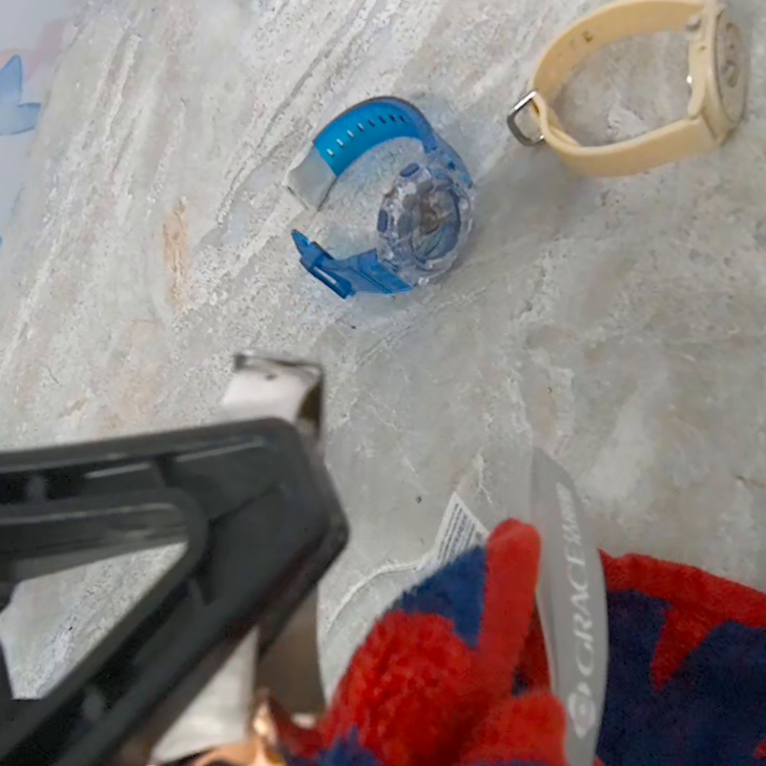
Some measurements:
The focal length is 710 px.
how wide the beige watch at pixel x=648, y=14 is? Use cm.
About 7.9 cm.

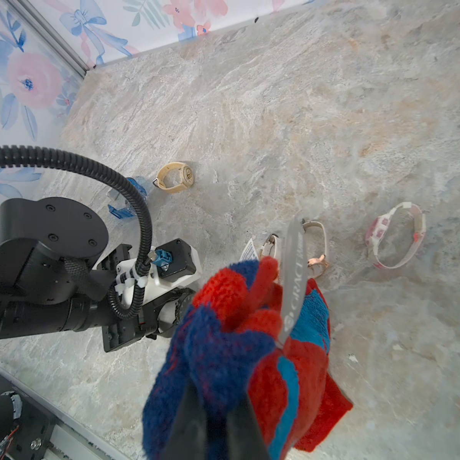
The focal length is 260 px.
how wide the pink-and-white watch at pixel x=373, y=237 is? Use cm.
About 6.8 cm.

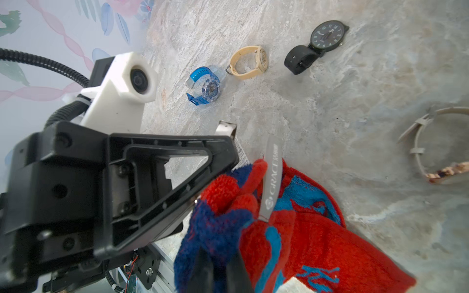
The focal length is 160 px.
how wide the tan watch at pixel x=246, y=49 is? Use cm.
About 7.7 cm.

